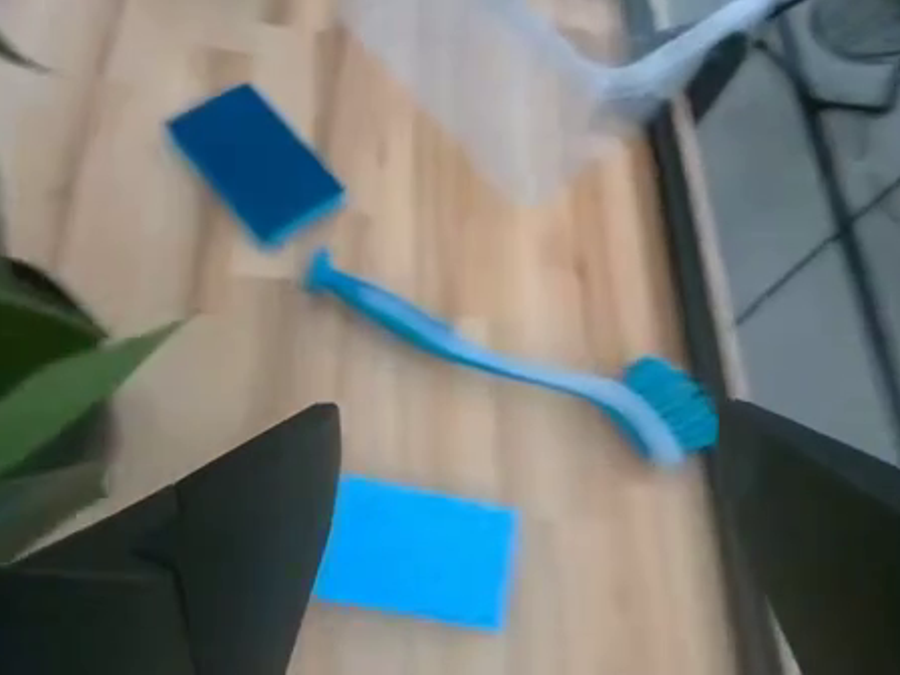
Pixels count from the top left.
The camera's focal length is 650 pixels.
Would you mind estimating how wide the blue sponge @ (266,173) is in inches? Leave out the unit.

2.5

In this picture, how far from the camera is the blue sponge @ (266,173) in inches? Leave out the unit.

16.1

